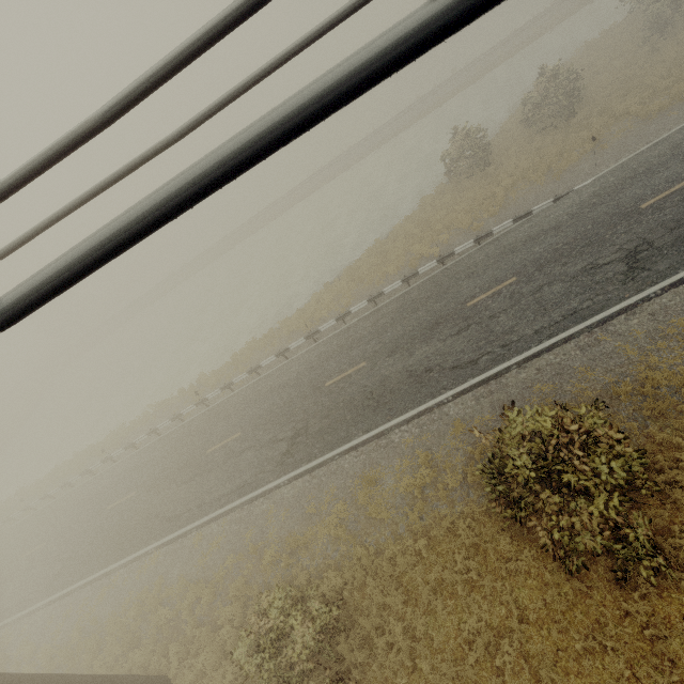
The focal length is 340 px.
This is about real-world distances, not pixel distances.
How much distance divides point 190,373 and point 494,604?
2486 cm

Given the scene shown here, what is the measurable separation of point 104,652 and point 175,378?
17.9 metres

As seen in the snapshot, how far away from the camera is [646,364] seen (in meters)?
9.86

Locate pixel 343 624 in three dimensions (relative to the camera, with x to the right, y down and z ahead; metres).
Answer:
(0.04, 7.66, 9.27)

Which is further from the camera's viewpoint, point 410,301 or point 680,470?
point 410,301

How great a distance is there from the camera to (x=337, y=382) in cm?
1608

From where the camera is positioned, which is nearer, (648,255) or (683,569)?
(683,569)

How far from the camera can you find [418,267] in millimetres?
19219

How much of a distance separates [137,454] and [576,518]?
23.5 m

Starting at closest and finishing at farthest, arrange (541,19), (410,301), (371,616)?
(371,616) → (410,301) → (541,19)

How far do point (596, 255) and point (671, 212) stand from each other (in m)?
2.85

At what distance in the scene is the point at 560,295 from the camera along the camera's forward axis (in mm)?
12742

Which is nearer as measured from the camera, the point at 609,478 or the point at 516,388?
the point at 609,478

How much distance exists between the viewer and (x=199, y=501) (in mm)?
15797

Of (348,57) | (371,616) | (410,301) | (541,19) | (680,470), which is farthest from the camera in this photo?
(541,19)

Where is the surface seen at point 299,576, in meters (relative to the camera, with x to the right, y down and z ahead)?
(-1.38, 7.66, 11.17)

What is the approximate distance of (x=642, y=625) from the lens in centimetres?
701

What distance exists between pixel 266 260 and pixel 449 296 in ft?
81.2

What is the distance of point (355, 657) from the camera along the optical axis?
9.02m
